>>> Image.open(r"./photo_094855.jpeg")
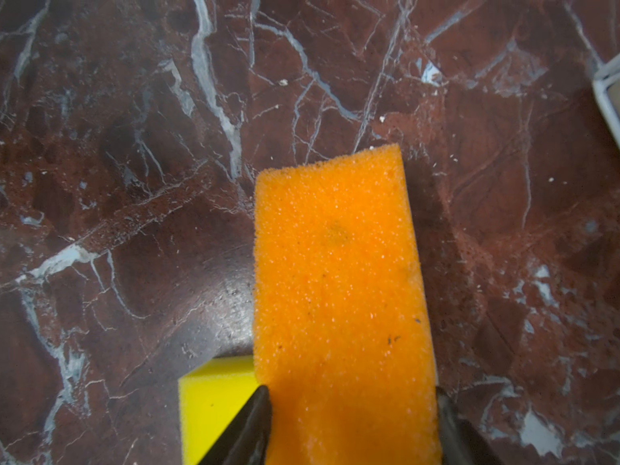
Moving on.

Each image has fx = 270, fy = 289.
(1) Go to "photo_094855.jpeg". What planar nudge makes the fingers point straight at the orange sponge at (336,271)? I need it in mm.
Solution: left 2mm; up 31mm
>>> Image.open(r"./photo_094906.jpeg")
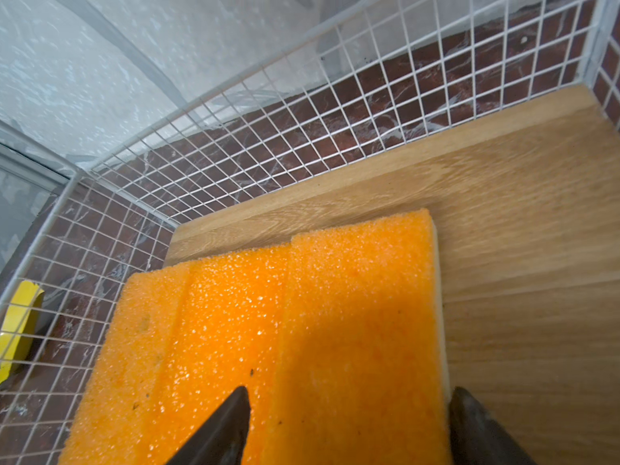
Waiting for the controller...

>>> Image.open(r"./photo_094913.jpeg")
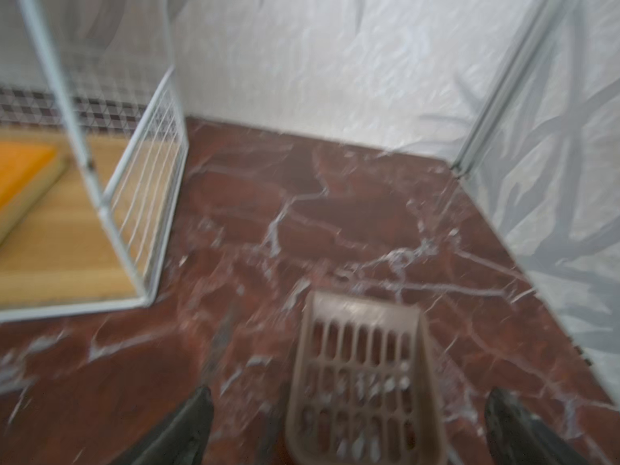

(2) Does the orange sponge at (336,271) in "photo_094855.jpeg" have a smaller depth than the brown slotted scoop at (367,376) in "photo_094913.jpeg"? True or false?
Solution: true
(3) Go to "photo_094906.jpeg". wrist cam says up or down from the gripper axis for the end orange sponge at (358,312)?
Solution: up
